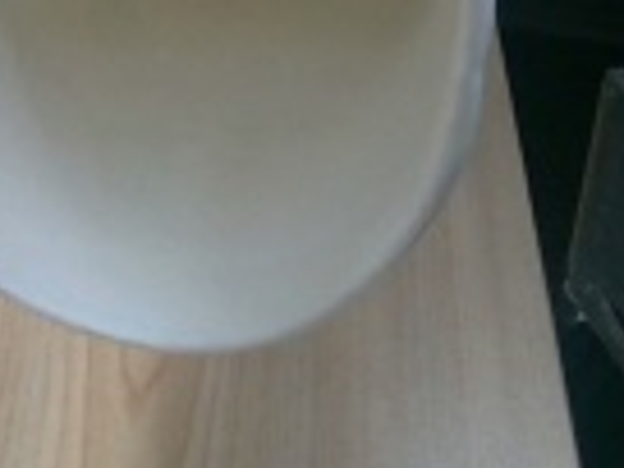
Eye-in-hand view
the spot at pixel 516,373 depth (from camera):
25.6 centimeters
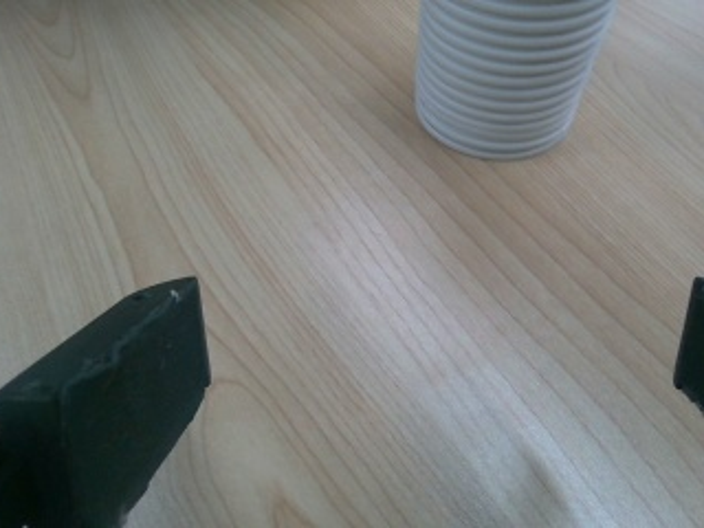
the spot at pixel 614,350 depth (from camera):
14.9 centimeters
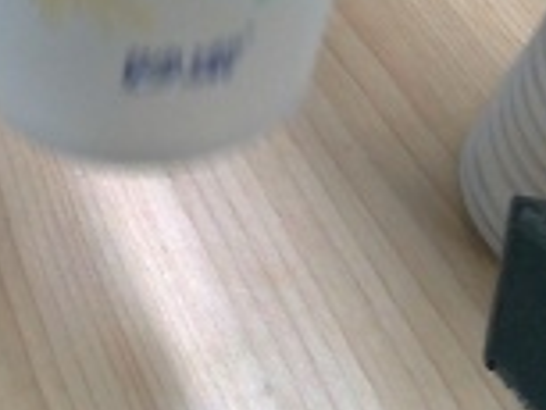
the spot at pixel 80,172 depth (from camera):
19.6 centimeters
